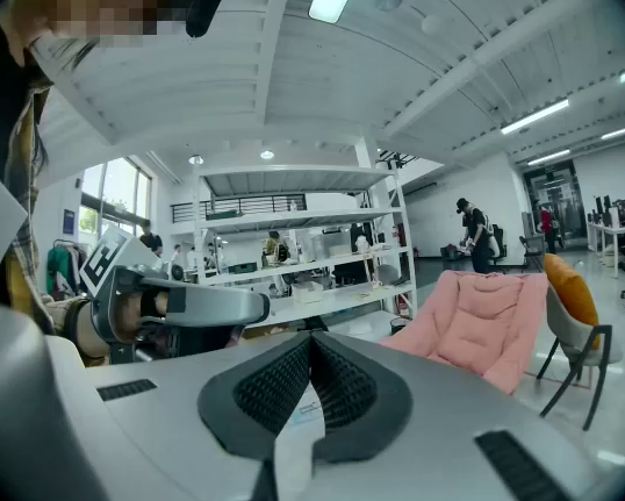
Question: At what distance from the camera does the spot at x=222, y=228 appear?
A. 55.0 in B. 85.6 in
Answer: A. 55.0 in

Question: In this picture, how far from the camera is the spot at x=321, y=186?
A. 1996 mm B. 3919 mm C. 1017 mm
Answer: A. 1996 mm

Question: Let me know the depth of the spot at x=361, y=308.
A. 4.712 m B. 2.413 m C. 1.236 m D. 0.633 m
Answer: B. 2.413 m

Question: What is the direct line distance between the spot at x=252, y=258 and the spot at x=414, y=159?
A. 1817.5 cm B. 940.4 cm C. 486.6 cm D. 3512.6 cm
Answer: C. 486.6 cm

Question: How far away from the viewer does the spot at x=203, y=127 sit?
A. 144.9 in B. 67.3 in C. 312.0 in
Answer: B. 67.3 in

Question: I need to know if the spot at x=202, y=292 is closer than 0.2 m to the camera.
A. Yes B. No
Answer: A. Yes

